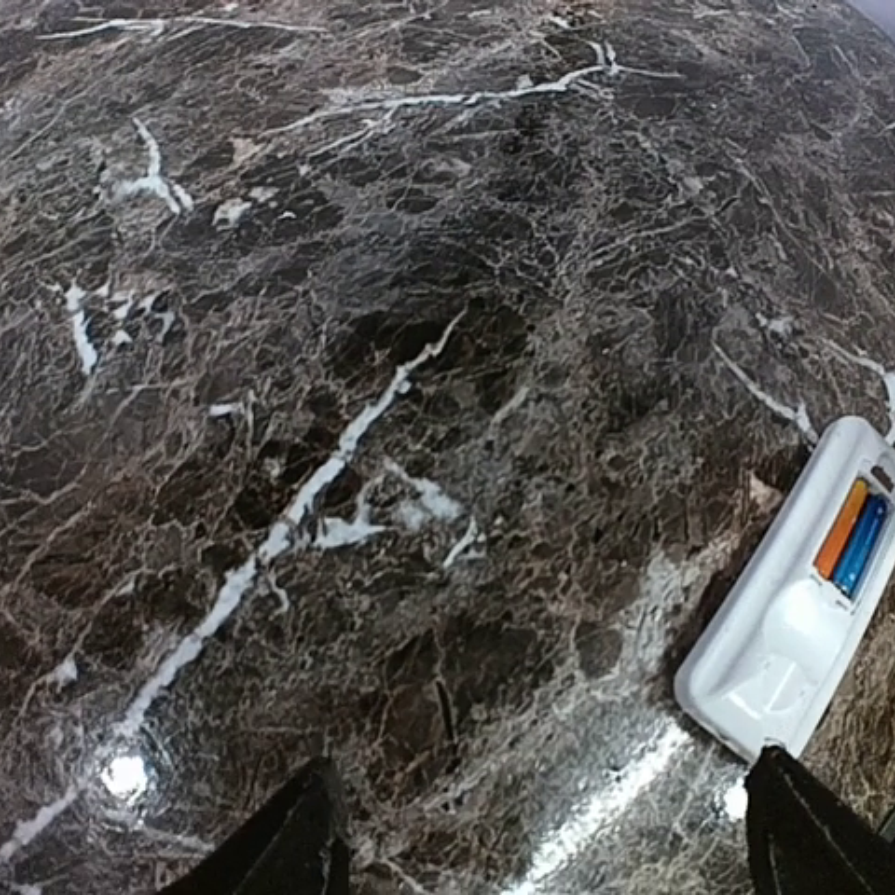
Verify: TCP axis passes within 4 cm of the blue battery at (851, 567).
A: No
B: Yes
A: No
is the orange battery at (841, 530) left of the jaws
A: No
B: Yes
A: No
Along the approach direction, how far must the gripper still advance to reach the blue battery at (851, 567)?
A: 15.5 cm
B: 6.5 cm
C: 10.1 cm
C: 10.1 cm
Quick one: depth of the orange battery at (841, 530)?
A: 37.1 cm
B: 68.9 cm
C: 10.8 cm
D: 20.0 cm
D: 20.0 cm
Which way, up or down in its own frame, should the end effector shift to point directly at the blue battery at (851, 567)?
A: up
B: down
B: down
